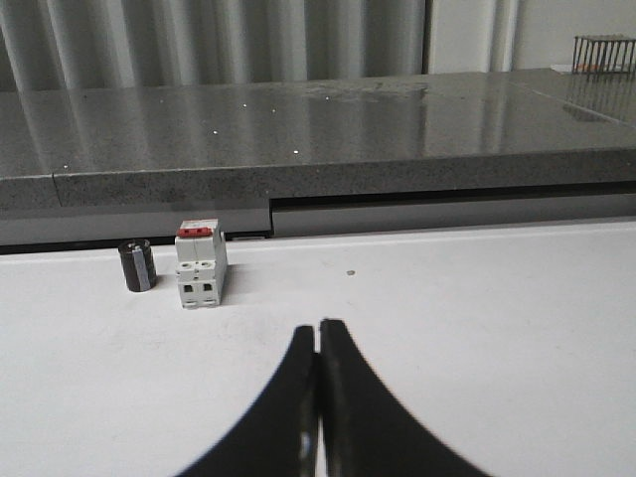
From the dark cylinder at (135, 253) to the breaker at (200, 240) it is 3 inches.
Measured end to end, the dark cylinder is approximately 2 inches.
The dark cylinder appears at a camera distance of 19 inches.
